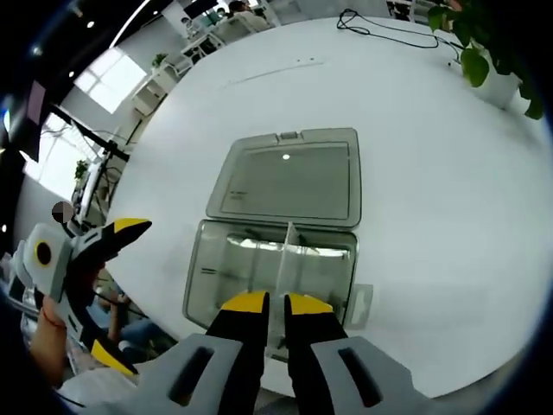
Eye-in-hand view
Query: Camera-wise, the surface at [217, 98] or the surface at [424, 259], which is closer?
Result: the surface at [424, 259]
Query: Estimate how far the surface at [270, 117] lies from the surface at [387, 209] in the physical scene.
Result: approximately 225 mm
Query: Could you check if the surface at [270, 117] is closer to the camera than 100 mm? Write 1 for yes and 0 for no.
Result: 0
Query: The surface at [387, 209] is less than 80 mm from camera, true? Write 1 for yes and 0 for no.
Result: 0
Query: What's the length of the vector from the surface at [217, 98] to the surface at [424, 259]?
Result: approximately 514 mm
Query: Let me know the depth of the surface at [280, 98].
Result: approximately 285 mm
